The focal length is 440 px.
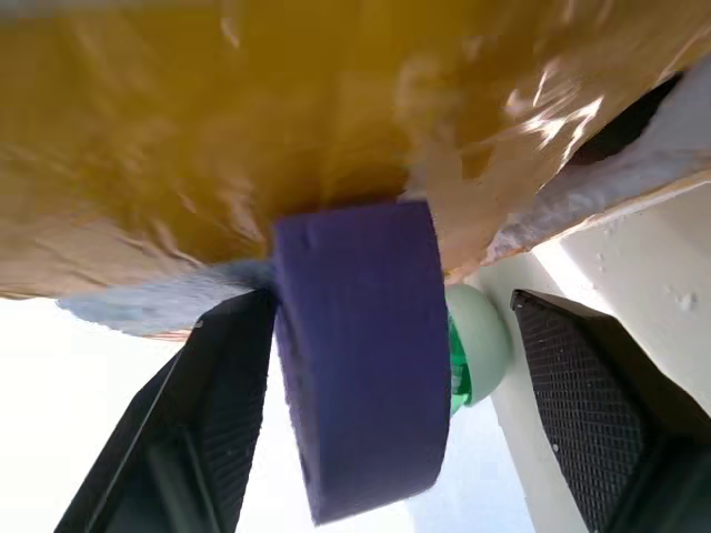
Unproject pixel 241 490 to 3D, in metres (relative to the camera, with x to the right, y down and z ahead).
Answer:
(-0.020, 0.039, 0.076)

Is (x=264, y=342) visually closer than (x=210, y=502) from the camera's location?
No

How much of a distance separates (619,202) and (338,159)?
2.62 inches

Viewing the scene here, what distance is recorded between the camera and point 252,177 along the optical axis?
63 millimetres

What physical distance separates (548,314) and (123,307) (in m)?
0.096

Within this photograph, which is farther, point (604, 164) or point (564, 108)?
point (604, 164)

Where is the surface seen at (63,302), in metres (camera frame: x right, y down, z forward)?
(-0.063, 0.007, 0.094)

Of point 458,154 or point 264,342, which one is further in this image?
point 264,342

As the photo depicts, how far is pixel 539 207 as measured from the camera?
0.106m

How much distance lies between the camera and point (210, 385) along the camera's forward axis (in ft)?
0.221

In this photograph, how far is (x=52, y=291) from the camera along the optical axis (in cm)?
8.6

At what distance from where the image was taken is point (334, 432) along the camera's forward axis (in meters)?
0.075

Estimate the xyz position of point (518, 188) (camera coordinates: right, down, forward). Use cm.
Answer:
(3.3, -1.6, 8.8)

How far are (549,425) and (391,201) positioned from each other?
0.058 metres

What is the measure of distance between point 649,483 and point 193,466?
0.214 ft

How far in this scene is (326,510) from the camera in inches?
3.26

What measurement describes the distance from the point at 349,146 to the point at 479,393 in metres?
0.383

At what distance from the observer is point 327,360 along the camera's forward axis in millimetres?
70

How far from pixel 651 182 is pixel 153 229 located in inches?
3.68

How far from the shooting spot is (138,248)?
7.3cm

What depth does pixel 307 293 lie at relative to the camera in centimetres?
6.8
